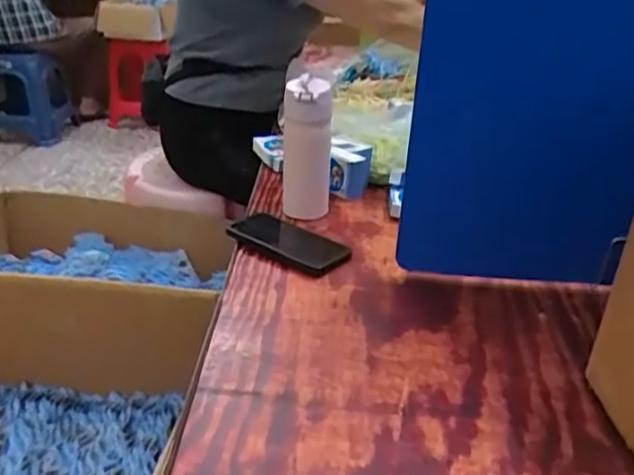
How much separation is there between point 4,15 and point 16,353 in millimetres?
2020

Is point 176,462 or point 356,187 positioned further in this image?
point 356,187

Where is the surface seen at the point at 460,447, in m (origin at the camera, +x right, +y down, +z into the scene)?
(0.124, 0.181, 0.546)

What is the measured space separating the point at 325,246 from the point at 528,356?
0.293 meters

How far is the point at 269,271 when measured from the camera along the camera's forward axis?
0.775 metres

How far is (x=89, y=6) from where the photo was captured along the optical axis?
2.464m

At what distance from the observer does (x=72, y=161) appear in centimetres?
253.9

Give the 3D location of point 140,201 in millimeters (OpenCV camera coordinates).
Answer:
(-366, -75, 1307)

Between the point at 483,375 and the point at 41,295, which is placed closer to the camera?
the point at 483,375

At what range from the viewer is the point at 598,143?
0.540m

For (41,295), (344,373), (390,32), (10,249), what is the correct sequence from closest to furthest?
(344,373), (41,295), (390,32), (10,249)

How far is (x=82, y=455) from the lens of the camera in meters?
0.799

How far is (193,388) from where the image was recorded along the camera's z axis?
583 mm

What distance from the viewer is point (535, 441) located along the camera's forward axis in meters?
0.554

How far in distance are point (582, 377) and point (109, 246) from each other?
0.926 m

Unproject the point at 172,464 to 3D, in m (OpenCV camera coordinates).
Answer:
(-0.115, 0.182, 0.504)

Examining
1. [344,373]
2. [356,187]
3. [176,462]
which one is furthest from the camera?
[356,187]

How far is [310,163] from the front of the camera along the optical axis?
0.854 m

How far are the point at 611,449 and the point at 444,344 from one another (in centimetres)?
18.2

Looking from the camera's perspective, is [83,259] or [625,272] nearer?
[625,272]

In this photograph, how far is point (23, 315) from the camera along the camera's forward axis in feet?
2.765

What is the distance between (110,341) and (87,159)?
74.10 inches

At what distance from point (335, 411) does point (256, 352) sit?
0.116m
